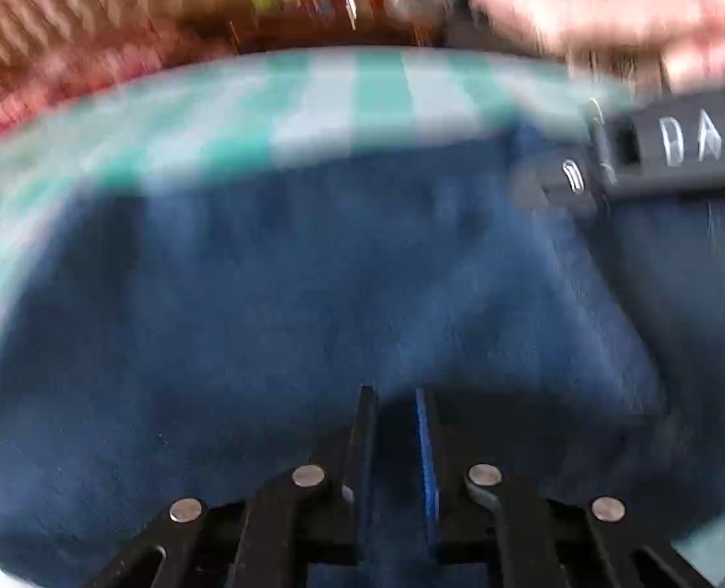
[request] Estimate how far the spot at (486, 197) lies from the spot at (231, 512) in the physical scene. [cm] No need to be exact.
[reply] ~20 cm.
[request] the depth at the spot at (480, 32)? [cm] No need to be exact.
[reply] ~80 cm.
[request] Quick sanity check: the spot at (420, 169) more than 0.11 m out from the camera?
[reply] Yes.
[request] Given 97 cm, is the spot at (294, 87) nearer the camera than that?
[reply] Yes.
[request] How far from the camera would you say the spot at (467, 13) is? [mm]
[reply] ~998 mm.
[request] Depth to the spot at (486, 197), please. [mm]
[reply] ~215 mm.
